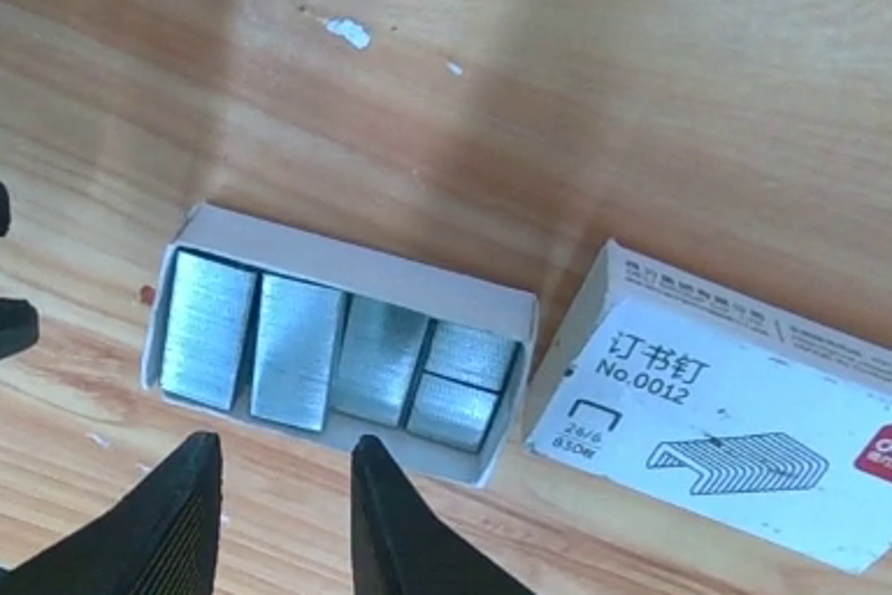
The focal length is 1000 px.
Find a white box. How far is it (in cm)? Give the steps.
Pixel: (765, 421)
Opposite edges: (718, 519), (798, 316)
Size in pixels = √((798 − 718)² + (519 − 316)²) = 218 px
True size ≈ 3.2 cm
Depth = focal length × true size / size in pixels = 1000 × 3.2 / 218 = 14.7 cm
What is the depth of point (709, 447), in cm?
14.2
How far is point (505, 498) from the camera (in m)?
0.176
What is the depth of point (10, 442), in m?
0.197
